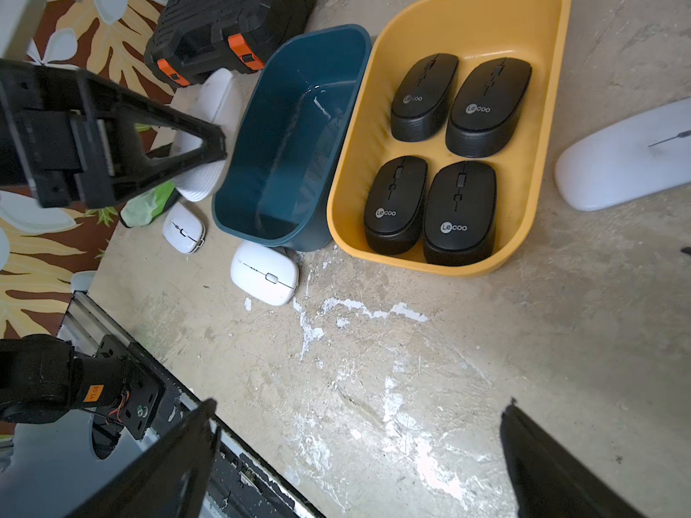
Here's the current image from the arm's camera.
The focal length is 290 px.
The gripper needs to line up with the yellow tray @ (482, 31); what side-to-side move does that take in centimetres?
About 12 centimetres right.
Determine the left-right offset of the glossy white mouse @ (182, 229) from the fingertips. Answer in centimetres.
26 centimetres left.
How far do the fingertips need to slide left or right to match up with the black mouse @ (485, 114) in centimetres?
From here, 11 centimetres right.
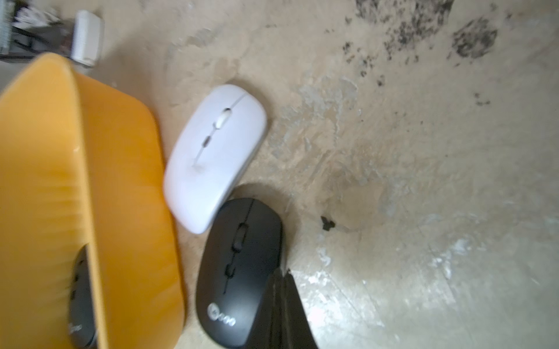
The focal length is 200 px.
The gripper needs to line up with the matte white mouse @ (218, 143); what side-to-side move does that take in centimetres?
About 4 centimetres left.
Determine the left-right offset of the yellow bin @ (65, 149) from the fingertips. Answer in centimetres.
24 centimetres left.
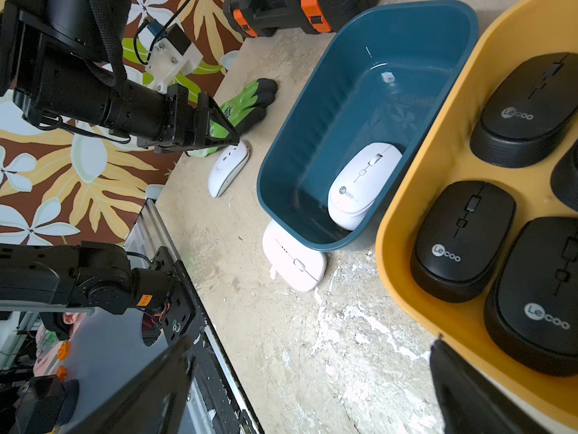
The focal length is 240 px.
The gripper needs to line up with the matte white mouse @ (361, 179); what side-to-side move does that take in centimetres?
About 6 centimetres right.
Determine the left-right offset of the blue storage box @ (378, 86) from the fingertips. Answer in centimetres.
9 centimetres right.
